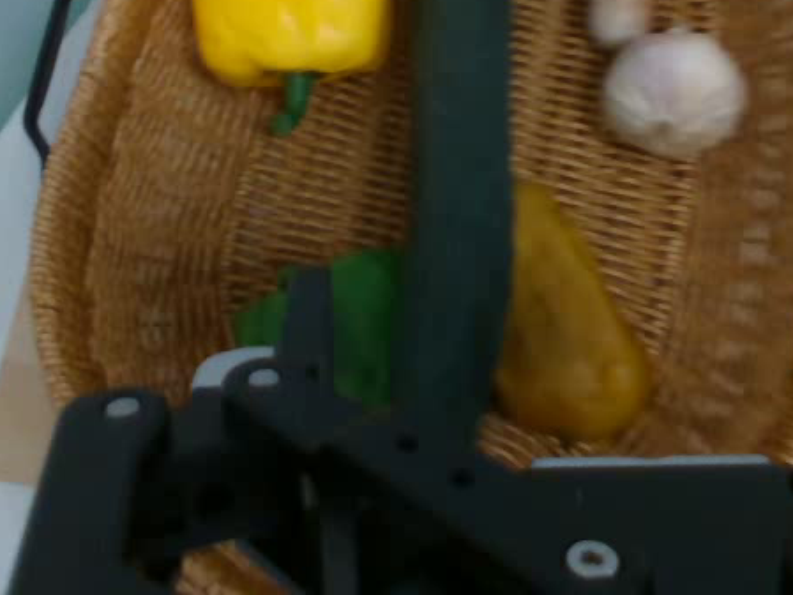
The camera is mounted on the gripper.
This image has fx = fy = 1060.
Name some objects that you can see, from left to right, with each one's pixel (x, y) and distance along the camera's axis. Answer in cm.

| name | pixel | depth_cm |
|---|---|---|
| green bell pepper | [366, 286] | 34.6 |
| yellow bell pepper | [571, 368] | 34.8 |
| white garlic bulb | [677, 92] | 38.3 |

